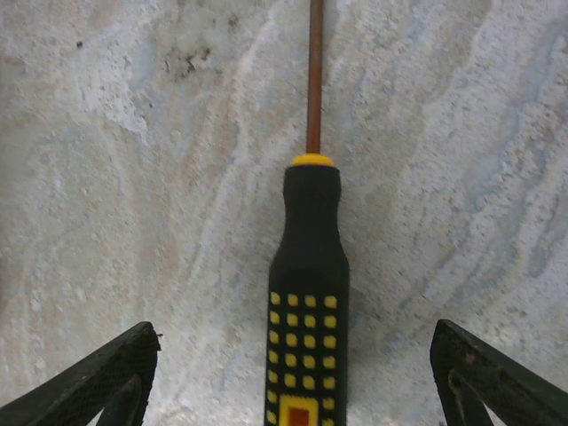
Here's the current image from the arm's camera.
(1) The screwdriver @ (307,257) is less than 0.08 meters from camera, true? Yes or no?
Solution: no
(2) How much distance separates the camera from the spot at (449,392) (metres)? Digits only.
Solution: 0.084
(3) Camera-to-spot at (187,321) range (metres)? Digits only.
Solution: 0.133
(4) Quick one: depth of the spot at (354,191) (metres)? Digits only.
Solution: 0.121
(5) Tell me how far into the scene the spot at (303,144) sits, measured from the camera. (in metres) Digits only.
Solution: 0.125
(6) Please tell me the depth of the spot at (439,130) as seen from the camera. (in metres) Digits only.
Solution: 0.116
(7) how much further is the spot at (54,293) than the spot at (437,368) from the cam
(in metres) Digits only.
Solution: 0.055
